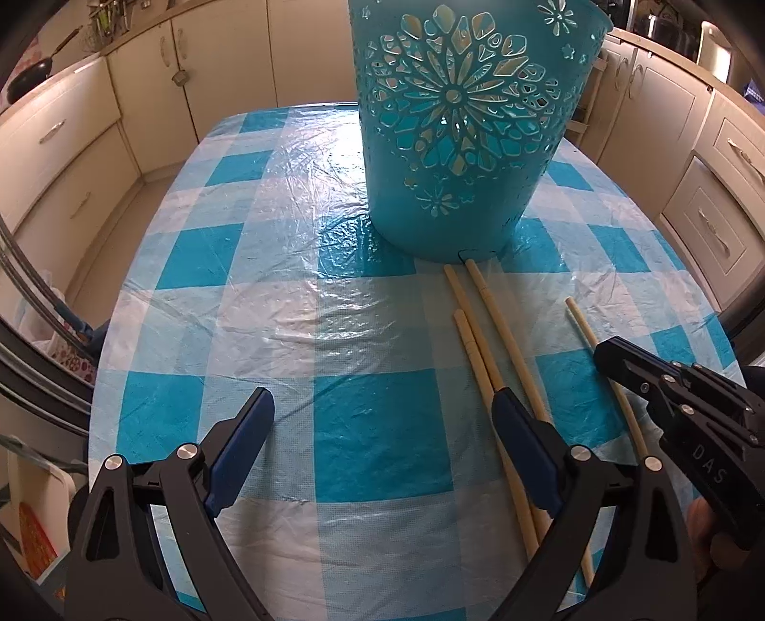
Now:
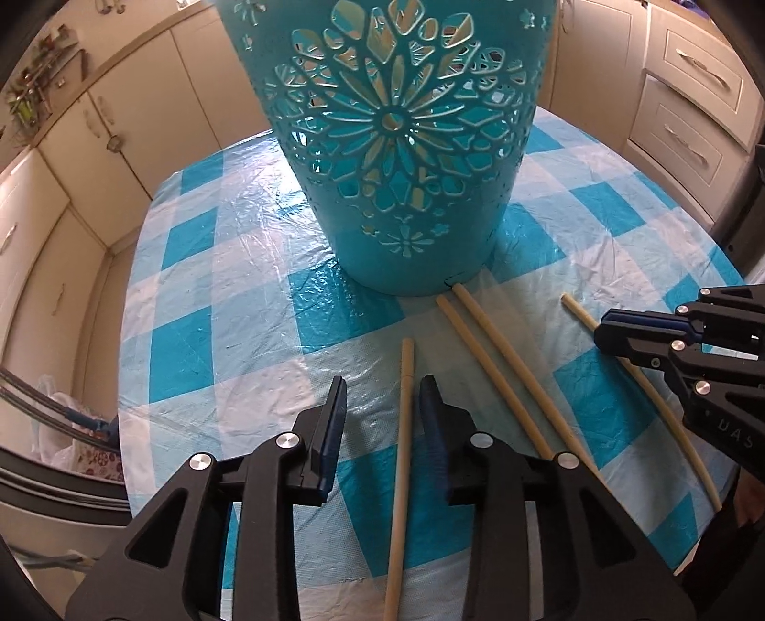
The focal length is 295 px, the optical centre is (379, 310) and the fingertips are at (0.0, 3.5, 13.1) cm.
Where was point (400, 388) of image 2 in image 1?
[396, 327]
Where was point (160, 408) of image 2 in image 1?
[164, 295]
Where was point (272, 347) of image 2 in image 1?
[291, 267]
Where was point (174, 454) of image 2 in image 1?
[162, 338]
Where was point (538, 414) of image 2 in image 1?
[517, 387]
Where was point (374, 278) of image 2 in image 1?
[398, 234]
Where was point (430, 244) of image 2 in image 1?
[455, 209]
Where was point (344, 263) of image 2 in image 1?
[376, 217]
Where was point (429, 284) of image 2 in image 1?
[444, 252]
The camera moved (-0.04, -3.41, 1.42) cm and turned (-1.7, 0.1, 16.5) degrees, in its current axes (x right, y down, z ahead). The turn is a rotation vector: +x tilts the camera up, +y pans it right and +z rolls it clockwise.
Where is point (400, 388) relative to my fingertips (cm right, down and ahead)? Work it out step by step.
Same point in image 1: (396, 327)
Lens distortion: small
With the camera's turn undone = (396, 327) rotated by (1.7, -0.1, -16.5) degrees = (398, 313)
Disparity in y = 313 − 388 = -75 px
Pixels from centre = 313 − 310 = 3 px
Depth = (focal length × move down − pixels from centre × move ahead) ÷ disparity = (295 × (-3.41) − 3 × 1.42) ÷ (-75) = (-1005.95 − 4.26) ÷ (-75) = -1010.21 ÷ (-75) = 13.5 cm
Right of the camera = (x − centre x) × depth ÷ focal length = (400 − 379) × 13.5 ÷ 295 = 1.0 cm
Down from the camera = (y − centre y) × depth ÷ focal length = (388 − 310) × 13.5 ÷ 295 = 3.6 cm
From the fingertips = (right, down, depth) − fingertips = (1.0, 3.6, 13.5) − (0.0, 3.5, 13.1) = (1.0, 0.1, 0.4) cm
Between the fingers? yes
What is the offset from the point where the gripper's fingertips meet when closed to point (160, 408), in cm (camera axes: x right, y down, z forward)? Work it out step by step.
Same point in image 1: (164, 295)
Lens distortion: too large to triangulate
Depth by eye ≈ 13.4 cm
Right of the camera ≈ -13.3 cm
Down from the camera ≈ 5.9 cm
From the fingertips = (right, down, depth) − fingertips = (-13.3, 5.9, 13.4) − (0.0, 3.5, 13.1) = (-13.3, 2.4, 0.3) cm
Between the fingers? no
